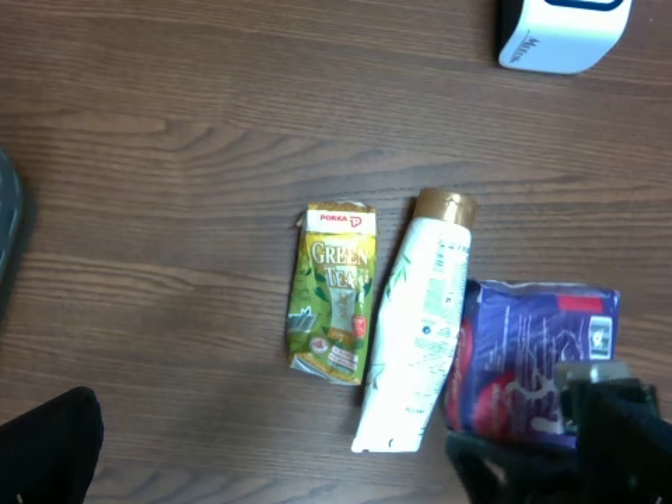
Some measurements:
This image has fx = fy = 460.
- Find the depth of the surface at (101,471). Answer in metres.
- about 0.353 m
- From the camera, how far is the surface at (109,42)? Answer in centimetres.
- about 38.3 cm
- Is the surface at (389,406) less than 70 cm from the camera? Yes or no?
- yes
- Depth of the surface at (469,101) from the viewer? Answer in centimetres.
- about 41.1 cm
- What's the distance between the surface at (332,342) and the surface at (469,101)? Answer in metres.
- about 0.249 m
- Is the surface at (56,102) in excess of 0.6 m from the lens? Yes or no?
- no
